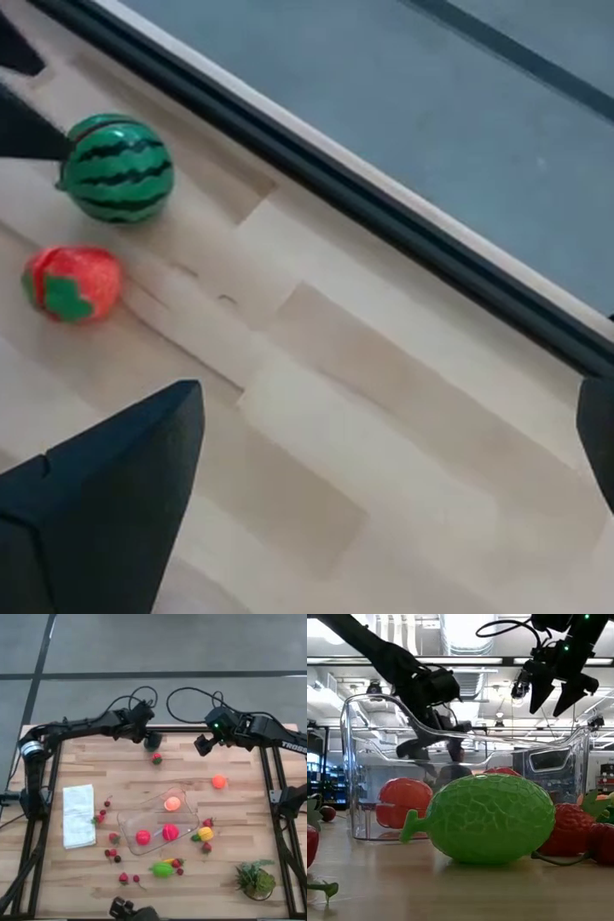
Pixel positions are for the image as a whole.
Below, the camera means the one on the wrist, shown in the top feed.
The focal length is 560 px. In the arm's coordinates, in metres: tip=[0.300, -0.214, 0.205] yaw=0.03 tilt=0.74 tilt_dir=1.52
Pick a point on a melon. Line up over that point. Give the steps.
Melon: pixel (116, 167)
Going straight down, the gripper lands at: (349, 488)
Error right in the image ≈ -0.131 m
Error up in the image ≈ 0.162 m
Image right, in the arm's axes = (cos(yaw), sin(yaw)) = (cos(0.03), sin(0.03)) = (1.000, 0.030)
Image up, in the arm's axes = (-sin(yaw), cos(yaw)) = (-0.030, 1.000)
Move = error right · image right + error up · image up = -0.131 · (1.000, 0.030) + 0.162 · (-0.030, 1.000) = (-0.136, 0.158) m
New position = tip + move = (0.300, -0.214) + (-0.136, 0.158) = (0.164, -0.056) m
Length of the move = √((-0.136)² + 0.158²) = 0.208 m
Lined up before moving (within 0.02 m)? 0.208 ≥ 0.02, so no
